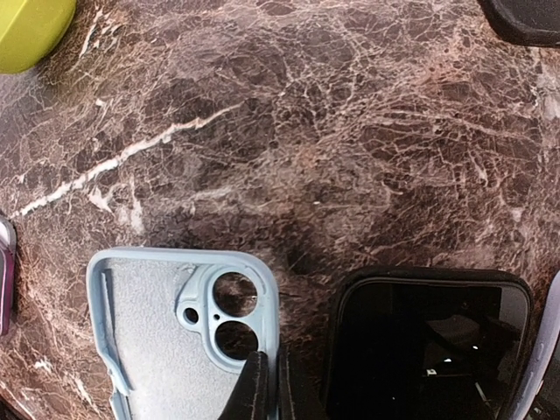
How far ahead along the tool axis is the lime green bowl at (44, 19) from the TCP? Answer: ~0.106 m.
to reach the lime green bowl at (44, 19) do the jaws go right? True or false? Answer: False.
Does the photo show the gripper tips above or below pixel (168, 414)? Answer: Above.
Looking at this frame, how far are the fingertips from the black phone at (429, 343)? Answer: ~0.053 m.
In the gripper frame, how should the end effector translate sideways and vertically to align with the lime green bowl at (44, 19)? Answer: 0.149 m to the left, then 0.144 m up.
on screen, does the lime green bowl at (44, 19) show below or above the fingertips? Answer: Above.
